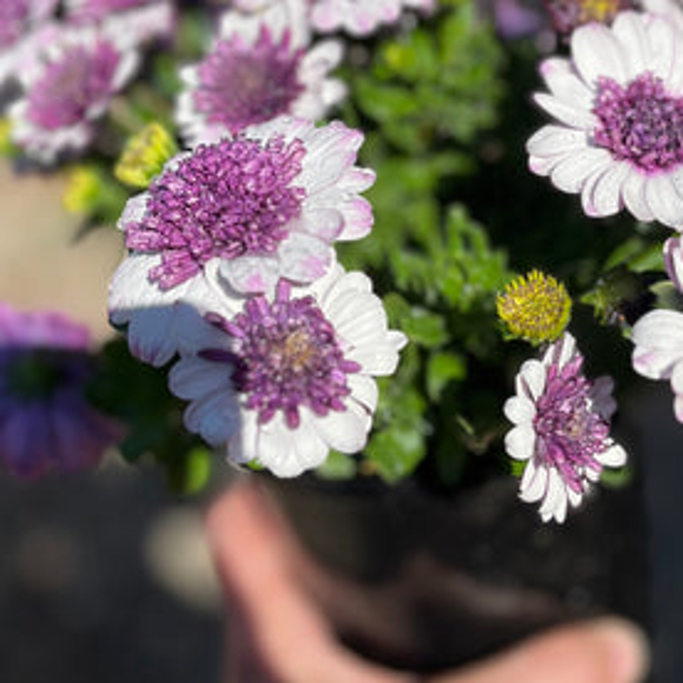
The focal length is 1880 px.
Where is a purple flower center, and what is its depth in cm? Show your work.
Position in the image: (219, 206)
Opposite edges: (134, 251), (305, 152)
Size in the image = sqrt((305 - 134)^2 + (251 - 152)^2) = 198 px
Actual size: about 3.5 cm
Depth = focal length * actual size / size in the image = 1880 * 3.5 / 198 = 33.2 cm
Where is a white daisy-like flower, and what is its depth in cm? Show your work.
Position in the image: (236, 226)
Opposite edges: (110, 310), (362, 137)
Size in the image = sqrt((362 - 110)^2 + (310 - 137)^2) = 306 px
Actual size: about 5.4 cm
Depth = focal length * actual size / size in the image = 1880 * 5.4 / 306 = 33.2 cm
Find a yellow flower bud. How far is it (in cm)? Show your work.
Position in the image: (535, 308)
Opposite edges: (498, 295), (567, 320)
Size in the image = sqrt((567 - 498)^2 + (320 - 295)^2) = 73 px
Actual size: about 1.3 cm
Depth = focal length * actual size / size in the image = 1880 * 1.3 / 73 = 33.5 cm
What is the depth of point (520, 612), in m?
0.486
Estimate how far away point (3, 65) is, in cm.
41.9
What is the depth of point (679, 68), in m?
0.360
